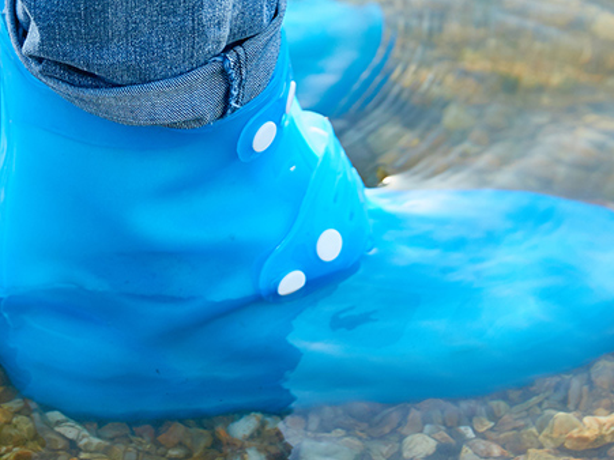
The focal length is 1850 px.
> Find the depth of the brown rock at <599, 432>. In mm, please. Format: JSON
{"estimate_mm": 857}
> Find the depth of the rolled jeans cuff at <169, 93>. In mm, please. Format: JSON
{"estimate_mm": 746}
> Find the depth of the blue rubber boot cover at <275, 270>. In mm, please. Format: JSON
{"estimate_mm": 833}
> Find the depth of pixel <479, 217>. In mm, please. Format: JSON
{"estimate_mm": 905}
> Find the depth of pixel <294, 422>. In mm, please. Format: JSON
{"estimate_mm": 866}
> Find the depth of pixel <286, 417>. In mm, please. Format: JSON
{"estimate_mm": 868}
